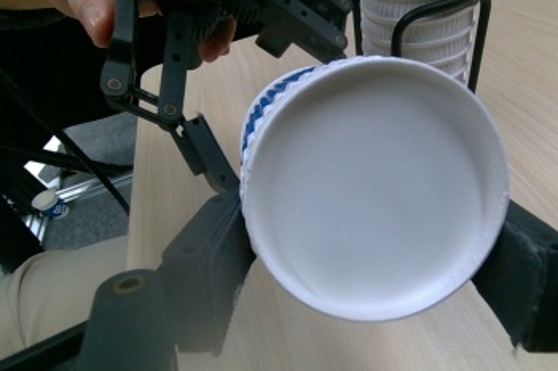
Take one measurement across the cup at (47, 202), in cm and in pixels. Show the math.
True size ~ 11.5 cm
Edge pixels: (39, 194), (62, 217)
Size in the image = sqrt((62 - 39)**2 + (217 - 194)**2) = 33 px
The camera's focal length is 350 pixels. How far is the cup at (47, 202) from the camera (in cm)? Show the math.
Depth = focal length * true size / size in the image = 350 * 11.5 / 33 = 122.0 cm
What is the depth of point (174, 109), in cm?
15.3
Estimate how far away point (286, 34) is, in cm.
18.4
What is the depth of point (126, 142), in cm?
149.7
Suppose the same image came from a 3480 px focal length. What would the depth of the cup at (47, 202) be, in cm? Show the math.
Depth = focal length * true size / size in the image = 3480 * 11.5 / 33 = 1212.7 cm
